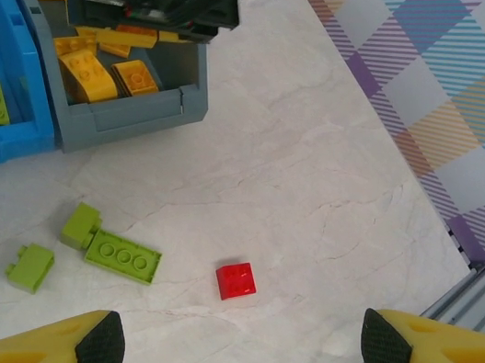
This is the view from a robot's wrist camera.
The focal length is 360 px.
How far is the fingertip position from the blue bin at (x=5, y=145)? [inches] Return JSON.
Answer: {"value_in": 11.1}
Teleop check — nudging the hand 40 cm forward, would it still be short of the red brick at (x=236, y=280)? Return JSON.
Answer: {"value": false}
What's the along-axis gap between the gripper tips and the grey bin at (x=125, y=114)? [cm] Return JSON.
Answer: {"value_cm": 27.0}
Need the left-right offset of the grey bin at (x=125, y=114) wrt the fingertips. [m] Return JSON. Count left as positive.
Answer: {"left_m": 0.107}
